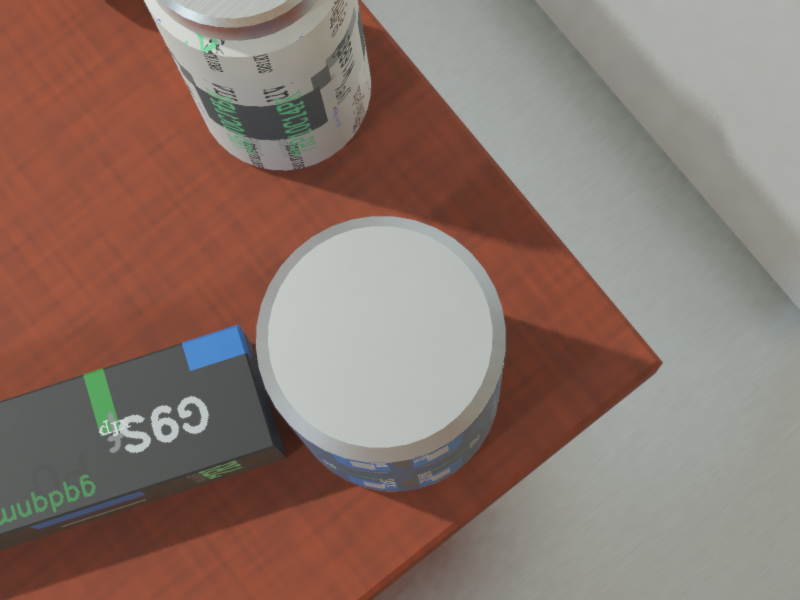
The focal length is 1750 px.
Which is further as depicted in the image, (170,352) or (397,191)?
(397,191)

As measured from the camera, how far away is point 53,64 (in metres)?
0.648

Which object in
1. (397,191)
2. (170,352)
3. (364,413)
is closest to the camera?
(364,413)

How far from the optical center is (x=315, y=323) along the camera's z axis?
20.23 inches

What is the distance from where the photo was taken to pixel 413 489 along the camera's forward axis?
60.8 centimetres

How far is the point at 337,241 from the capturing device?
0.518 metres

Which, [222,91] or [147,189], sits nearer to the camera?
[222,91]

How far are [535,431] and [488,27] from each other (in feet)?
2.476

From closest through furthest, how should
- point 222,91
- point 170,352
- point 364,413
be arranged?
point 364,413, point 222,91, point 170,352

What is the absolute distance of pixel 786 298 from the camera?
127.9 centimetres

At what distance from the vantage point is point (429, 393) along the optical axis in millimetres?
509

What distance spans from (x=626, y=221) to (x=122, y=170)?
2.323 ft

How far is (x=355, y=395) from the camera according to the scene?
509mm

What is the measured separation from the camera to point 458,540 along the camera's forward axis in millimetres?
1254

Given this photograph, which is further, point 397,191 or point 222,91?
point 397,191

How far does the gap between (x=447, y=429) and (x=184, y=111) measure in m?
0.196

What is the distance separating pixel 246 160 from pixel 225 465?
0.114 m

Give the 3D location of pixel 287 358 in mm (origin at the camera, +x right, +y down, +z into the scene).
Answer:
(-33, 17, 512)

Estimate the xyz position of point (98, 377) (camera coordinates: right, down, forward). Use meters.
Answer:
(-0.101, 0.026, 0.587)

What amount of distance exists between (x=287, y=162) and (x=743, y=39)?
470 mm

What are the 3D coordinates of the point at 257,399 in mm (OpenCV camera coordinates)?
(-48, 33, 584)

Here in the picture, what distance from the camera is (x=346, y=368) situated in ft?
1.676

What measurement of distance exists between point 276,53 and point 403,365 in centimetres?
9.8
